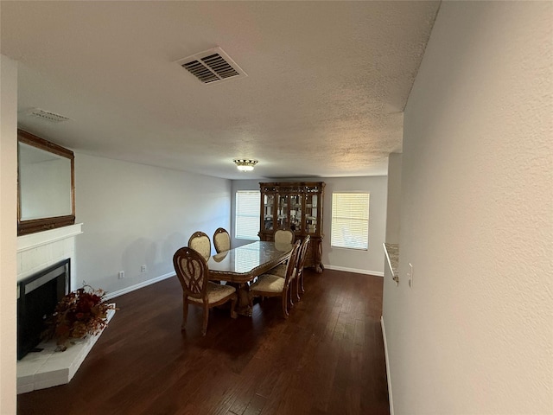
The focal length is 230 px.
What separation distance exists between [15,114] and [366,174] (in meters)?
4.80

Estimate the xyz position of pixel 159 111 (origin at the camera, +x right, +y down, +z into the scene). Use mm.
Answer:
(-814, -670, 1623)

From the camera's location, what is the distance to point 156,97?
141 cm

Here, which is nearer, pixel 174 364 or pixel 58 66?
pixel 58 66

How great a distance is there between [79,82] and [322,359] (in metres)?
2.86

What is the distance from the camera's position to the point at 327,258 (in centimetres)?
551

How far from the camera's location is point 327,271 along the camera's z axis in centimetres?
528

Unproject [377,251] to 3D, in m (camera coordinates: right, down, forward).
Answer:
(2.19, 0.95, 5.07)

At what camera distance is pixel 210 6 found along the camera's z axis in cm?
76

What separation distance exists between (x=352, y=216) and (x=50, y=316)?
5.08 metres

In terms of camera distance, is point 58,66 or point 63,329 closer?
point 58,66

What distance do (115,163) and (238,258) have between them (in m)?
2.44

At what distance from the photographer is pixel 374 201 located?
5.06 m

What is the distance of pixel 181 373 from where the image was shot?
6.83 feet

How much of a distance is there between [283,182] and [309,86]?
4.19 metres

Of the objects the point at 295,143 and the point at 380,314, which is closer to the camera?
the point at 295,143

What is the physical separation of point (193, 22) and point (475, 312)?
3.92 ft

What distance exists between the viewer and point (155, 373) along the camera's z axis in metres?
2.09

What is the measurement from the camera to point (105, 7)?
0.78m

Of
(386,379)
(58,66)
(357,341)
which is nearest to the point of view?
(58,66)

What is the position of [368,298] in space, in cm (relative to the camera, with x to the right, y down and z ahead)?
(151, 149, 382)

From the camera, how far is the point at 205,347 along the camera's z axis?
2.47 meters

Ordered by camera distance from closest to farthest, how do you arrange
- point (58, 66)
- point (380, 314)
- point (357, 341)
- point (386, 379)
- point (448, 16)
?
point (448, 16), point (58, 66), point (386, 379), point (357, 341), point (380, 314)
